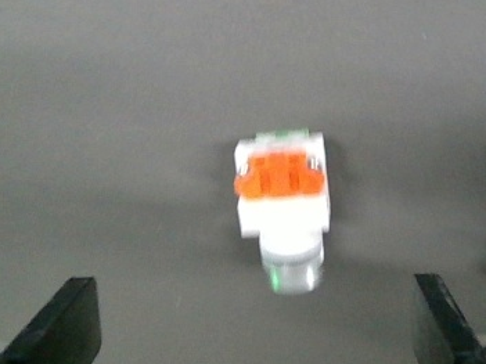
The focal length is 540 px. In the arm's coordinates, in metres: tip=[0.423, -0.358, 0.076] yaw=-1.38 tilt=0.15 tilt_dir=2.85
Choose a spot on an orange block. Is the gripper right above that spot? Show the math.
Orange block: pixel (283, 210)
Spot straight below the gripper: (275, 230)
Error right in the image: about 0.004 m
Error up in the image: about 0.008 m
Image right, in the arm's axes = (cos(yaw), sin(yaw)) = (cos(-1.38), sin(-1.38)) = (0.190, -0.982)
Image up, in the arm's axes = (-sin(yaw), cos(yaw)) = (0.982, 0.190)
Move = error right * image right + error up * image up = 0.004 * (0.190, -0.982) + 0.008 * (0.982, 0.190) = (0.009, -0.002) m
New position = tip + move = (0.423, -0.358) + (0.009, -0.002) = (0.432, -0.360) m
Distance to move = sqrt(0.009^2 + (-0.002)^2) = 0.009 m
Lined up (within 0.02 m)? 0.009 < 0.02, so yes
